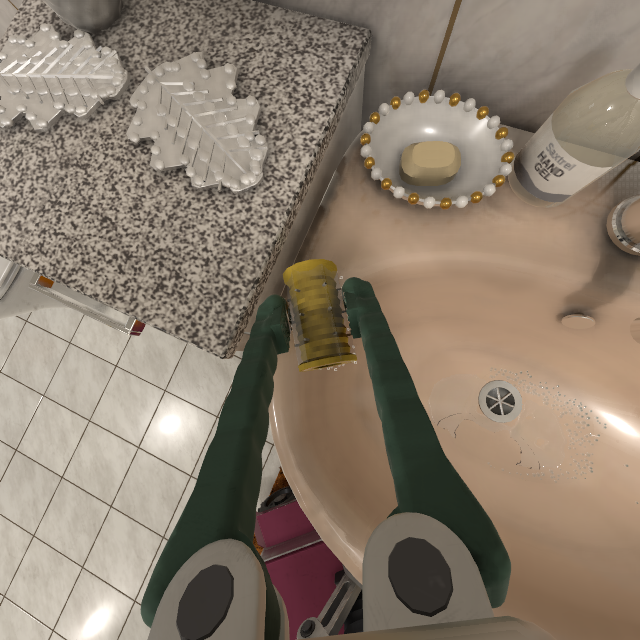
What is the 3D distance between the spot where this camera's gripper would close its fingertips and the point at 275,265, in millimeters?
94

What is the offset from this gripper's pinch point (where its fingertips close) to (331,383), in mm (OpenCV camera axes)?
(15, 82, 132)

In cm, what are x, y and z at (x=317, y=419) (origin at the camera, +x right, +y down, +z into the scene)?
(-0.3, 10.4, 27.9)

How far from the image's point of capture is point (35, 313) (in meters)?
1.263

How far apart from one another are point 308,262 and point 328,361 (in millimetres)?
59

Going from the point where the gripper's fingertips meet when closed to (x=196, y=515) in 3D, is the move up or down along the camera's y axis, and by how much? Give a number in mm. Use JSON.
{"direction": "down", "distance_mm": 53}

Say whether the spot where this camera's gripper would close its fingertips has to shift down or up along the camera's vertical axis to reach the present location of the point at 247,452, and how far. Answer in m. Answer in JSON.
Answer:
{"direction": "down", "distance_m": 0.046}

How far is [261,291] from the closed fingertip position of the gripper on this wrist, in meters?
0.074

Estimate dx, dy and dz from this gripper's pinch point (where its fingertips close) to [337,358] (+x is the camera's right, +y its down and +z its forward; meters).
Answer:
(0.012, 0.030, -0.027)

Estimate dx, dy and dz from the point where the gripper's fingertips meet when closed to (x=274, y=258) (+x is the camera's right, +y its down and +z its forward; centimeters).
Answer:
(-3.6, -4.3, 5.3)

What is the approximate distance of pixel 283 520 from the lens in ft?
2.777

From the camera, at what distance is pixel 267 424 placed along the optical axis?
0.095m

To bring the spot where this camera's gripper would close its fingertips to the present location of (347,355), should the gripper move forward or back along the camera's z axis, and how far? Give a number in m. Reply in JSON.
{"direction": "back", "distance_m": 0.024}

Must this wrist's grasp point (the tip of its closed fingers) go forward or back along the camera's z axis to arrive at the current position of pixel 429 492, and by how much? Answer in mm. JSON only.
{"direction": "back", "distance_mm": 120}

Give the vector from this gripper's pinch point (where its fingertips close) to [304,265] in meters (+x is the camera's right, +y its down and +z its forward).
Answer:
(-0.007, -0.023, -0.015)

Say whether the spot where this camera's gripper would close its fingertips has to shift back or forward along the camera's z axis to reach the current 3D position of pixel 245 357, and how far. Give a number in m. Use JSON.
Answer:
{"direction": "back", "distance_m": 0.054}

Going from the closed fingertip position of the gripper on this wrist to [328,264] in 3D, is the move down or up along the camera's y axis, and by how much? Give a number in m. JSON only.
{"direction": "up", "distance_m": 0.025}

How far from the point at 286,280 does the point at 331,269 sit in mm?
29

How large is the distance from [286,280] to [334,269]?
0.102 ft

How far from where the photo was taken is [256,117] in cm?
22.8
